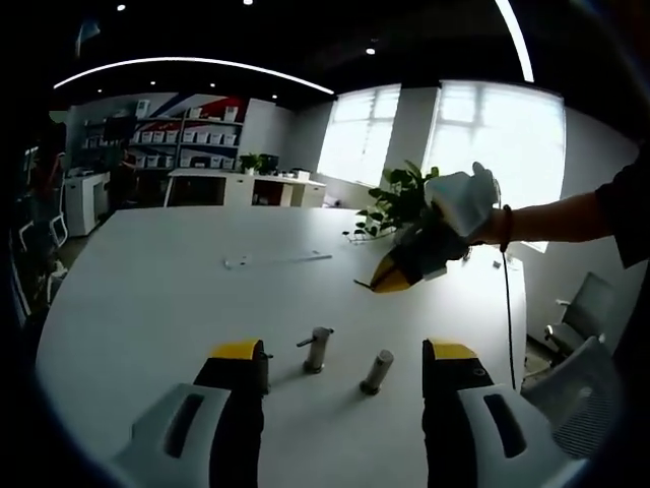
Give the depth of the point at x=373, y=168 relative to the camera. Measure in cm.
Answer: 323.8 cm
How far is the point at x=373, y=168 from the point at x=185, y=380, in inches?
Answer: 136.2 in
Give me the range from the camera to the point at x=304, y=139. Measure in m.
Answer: 4.717 m
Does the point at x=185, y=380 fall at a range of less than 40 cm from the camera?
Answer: yes
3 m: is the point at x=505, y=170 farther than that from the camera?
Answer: no
